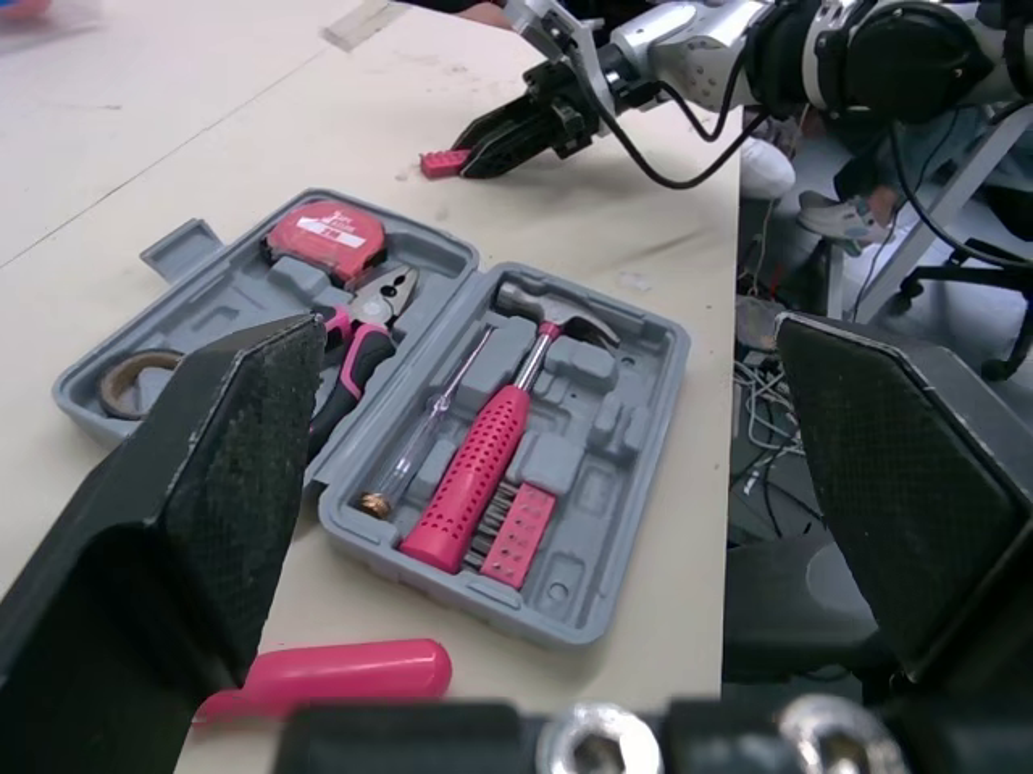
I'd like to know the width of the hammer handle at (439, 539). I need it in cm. 2.3 cm
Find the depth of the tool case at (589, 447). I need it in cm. 30.2 cm
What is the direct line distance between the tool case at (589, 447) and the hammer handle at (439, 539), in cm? 9.2 cm
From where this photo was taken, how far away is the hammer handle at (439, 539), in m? 0.243 m
